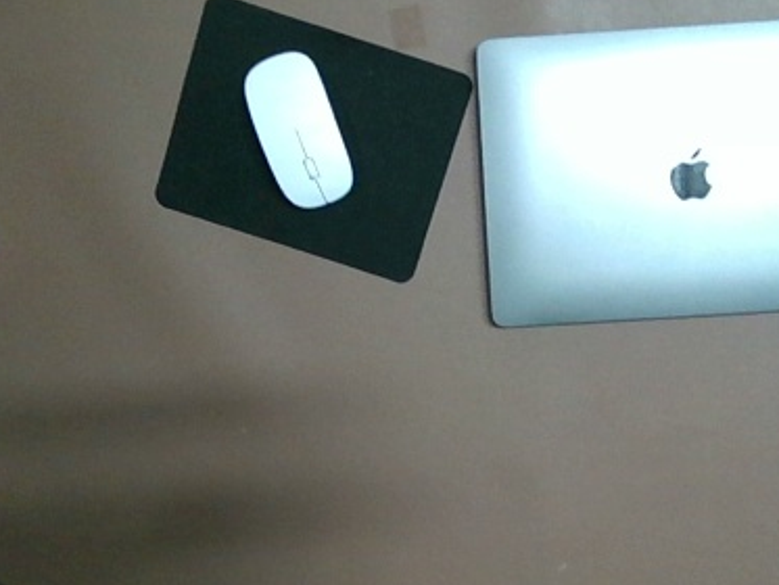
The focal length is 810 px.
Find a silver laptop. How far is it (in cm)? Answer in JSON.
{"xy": [681, 172], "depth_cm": 59.5}
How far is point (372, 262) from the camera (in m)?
0.619
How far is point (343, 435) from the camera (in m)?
0.642
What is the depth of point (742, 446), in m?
0.633
